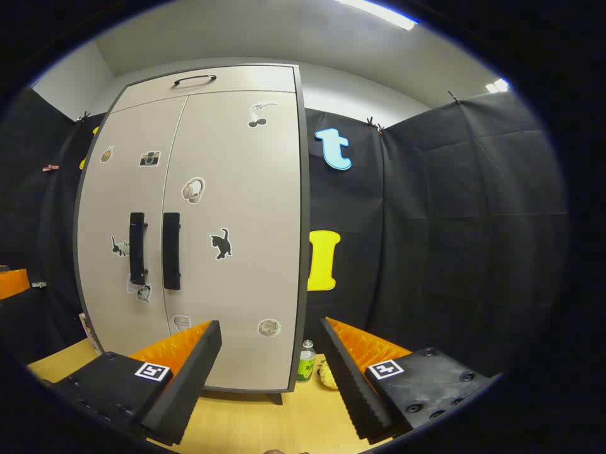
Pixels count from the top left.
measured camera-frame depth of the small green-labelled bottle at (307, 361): 19.0 inches.
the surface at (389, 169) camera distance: 45.7 inches.
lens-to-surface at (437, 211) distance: 34.6 inches.
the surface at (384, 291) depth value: 40.6 inches.
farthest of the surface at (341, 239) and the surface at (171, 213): The surface at (341, 239).
